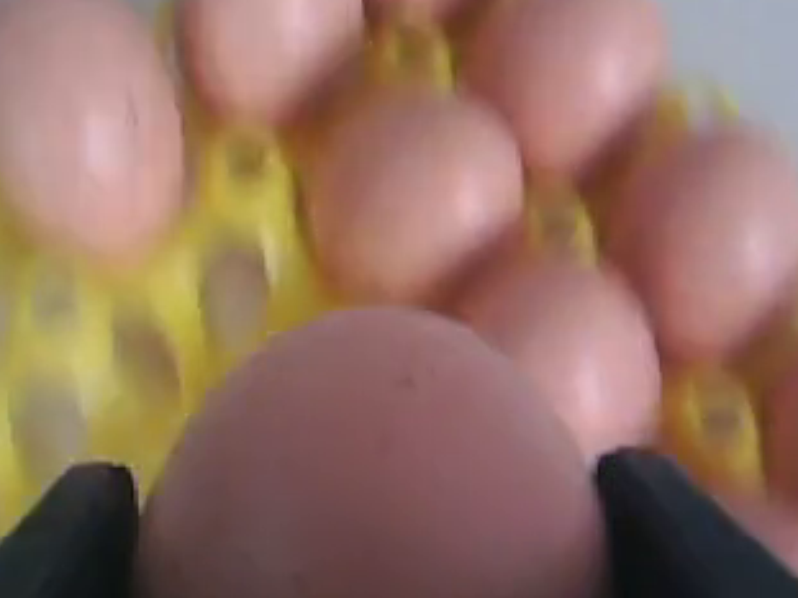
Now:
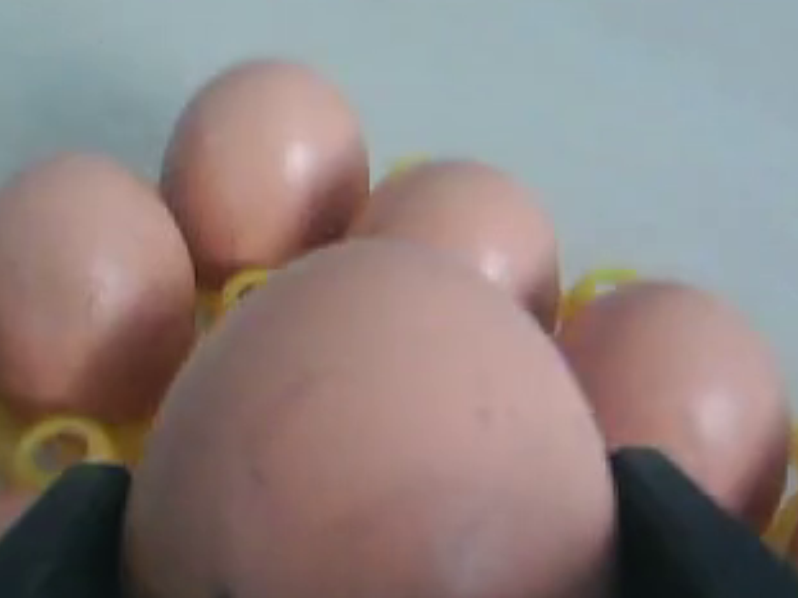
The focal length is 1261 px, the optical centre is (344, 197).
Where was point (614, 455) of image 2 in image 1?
on the gripper
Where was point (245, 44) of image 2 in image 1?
out of view
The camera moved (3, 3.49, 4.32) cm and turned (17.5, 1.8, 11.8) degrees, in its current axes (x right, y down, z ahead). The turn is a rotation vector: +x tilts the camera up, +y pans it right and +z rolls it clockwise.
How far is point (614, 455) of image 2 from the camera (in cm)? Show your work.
In image 1: it moves with the camera, so can't triangulate
Estimated depth: about 11.5 cm
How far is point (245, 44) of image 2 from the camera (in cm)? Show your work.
In image 1: out of view, so can't triangulate
Estimated depth: about 36.6 cm
